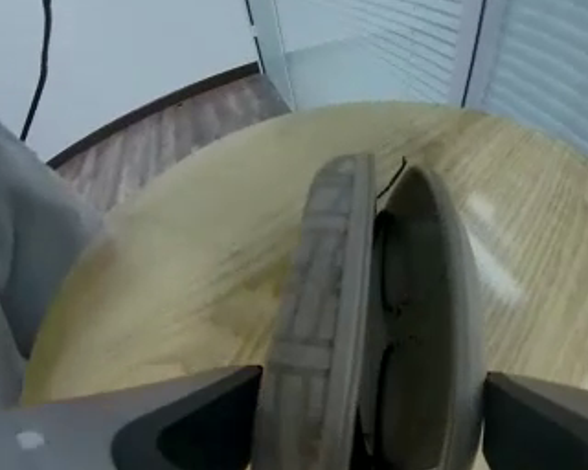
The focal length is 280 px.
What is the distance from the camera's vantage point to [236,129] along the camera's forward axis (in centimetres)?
180.9

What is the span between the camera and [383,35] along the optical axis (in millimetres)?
496

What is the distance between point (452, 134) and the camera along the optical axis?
234 mm

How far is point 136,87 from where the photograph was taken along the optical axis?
7.018 ft

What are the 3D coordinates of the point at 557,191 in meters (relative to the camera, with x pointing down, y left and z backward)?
(-0.040, -0.220, -0.166)

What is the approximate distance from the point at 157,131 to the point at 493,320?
8.060ft

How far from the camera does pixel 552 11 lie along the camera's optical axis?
168 mm

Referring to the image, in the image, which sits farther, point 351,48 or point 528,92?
point 351,48

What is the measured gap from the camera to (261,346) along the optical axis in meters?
0.162

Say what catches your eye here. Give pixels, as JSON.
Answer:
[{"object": "glasses case", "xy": [318, 322]}]

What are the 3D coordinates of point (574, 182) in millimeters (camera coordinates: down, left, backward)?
(-51, -246, -165)

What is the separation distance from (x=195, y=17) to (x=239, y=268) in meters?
2.462

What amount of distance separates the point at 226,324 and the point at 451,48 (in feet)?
1.574

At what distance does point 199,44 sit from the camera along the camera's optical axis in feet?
6.641

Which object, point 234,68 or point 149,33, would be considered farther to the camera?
point 234,68

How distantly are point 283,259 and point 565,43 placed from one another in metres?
0.373

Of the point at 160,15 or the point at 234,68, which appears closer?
the point at 160,15

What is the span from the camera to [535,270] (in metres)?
0.138
